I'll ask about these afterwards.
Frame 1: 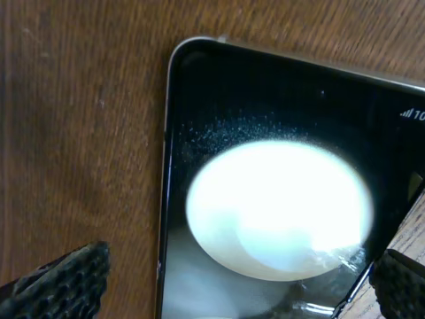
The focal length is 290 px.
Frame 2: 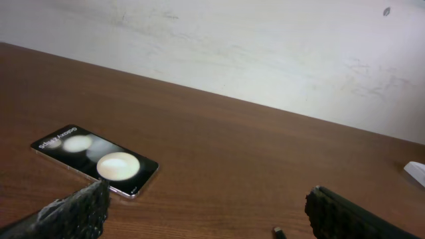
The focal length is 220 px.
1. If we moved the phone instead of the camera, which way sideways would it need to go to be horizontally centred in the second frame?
Right
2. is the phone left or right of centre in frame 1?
Right
